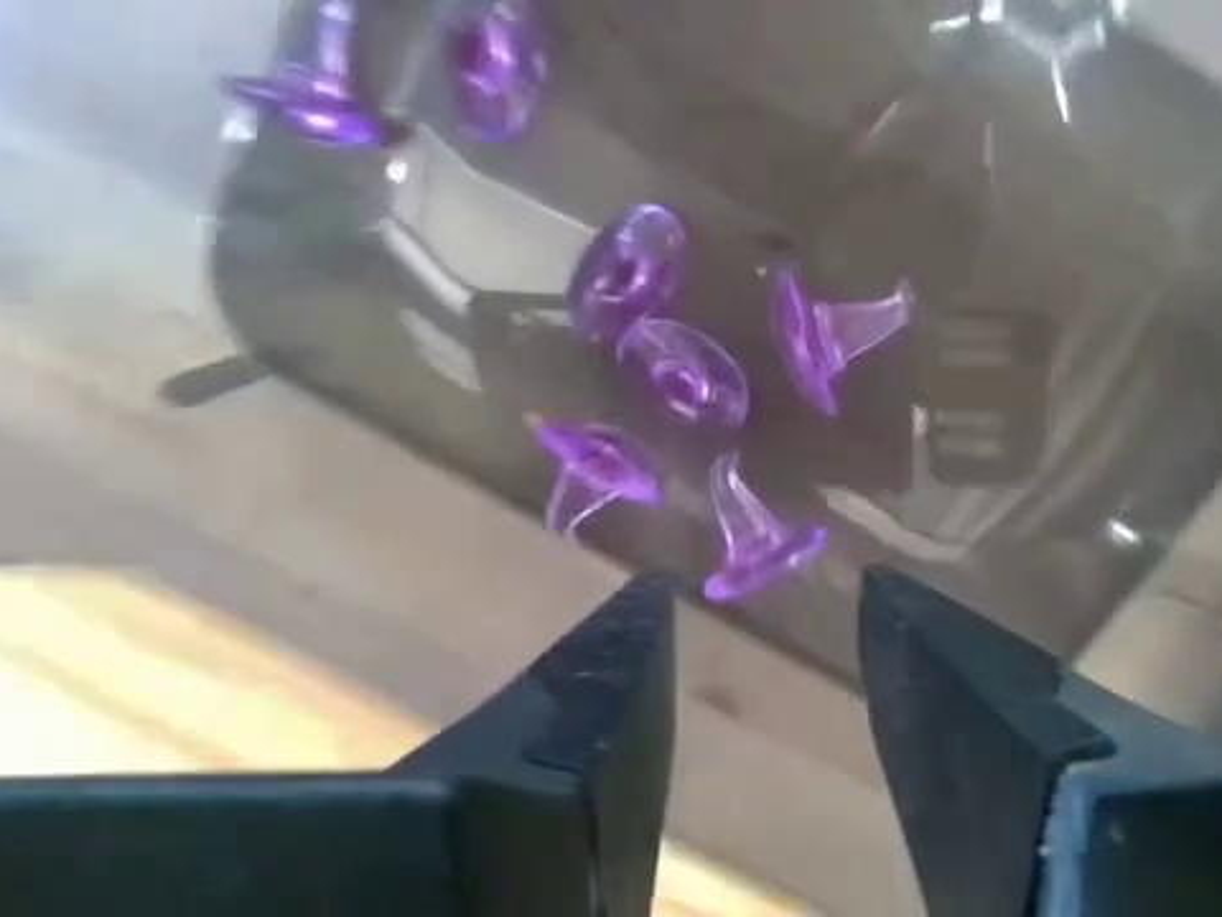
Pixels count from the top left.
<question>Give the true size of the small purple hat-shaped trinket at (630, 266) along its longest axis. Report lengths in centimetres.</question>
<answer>2.4 centimetres</answer>
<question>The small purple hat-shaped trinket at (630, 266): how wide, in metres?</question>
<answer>0.016 metres</answer>
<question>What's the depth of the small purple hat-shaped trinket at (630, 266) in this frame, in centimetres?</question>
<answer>14.2 centimetres</answer>
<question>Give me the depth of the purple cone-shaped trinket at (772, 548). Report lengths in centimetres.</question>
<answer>15.6 centimetres</answer>
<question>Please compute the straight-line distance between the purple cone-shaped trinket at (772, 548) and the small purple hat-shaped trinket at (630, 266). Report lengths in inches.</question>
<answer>2.3 inches</answer>
